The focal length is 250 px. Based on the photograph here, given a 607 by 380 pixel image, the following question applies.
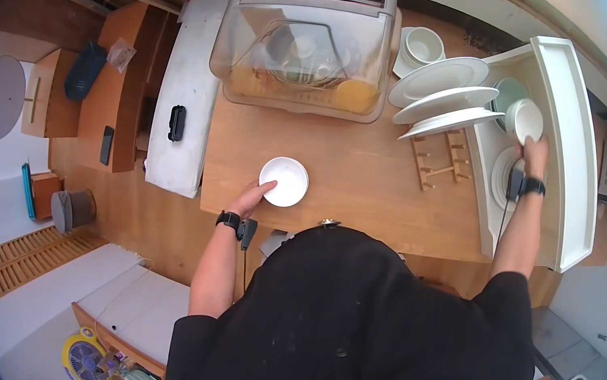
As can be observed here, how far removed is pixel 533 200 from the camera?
33.3cm

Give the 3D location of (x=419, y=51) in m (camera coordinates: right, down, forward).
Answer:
(0.288, -0.352, 0.510)

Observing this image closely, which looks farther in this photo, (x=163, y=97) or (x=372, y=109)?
(x=163, y=97)

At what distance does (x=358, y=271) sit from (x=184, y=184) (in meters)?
0.60

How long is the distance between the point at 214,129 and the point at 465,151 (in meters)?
0.71

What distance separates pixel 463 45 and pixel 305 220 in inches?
27.51

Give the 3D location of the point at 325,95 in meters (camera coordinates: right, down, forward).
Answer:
(0.050, -0.228, 0.568)

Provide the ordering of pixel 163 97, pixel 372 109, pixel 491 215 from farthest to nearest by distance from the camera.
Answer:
1. pixel 163 97
2. pixel 491 215
3. pixel 372 109

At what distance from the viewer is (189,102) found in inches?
26.97

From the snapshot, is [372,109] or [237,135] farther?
[237,135]

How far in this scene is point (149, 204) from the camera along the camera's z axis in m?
1.64

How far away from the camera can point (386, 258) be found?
0.41 metres

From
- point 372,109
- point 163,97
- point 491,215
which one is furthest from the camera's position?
point 163,97

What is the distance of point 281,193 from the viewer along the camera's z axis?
58.4 centimetres

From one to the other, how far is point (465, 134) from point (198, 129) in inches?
30.91

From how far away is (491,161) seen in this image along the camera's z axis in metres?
0.56

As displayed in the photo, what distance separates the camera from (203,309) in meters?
0.35

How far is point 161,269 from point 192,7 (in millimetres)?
1862

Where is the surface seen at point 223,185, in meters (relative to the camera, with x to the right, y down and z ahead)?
(-0.226, -0.012, 0.680)

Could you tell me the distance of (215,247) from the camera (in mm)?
443

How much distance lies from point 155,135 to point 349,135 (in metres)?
0.64

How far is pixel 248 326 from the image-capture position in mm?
274
